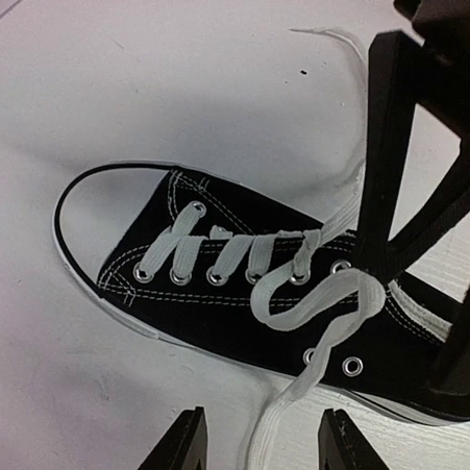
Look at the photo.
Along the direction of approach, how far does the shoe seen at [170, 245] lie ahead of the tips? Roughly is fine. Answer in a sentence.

Looking down the gripper's axis, the fingertips are behind the shoe seen at [170, 245] by 3 inches.

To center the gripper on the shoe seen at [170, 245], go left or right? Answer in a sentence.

Measured against the claw, the shoe seen at [170, 245] lies left.

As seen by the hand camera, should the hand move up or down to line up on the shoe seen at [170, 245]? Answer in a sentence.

In this camera frame, the fingers aim at the shoe seen at [170, 245] once they move up.

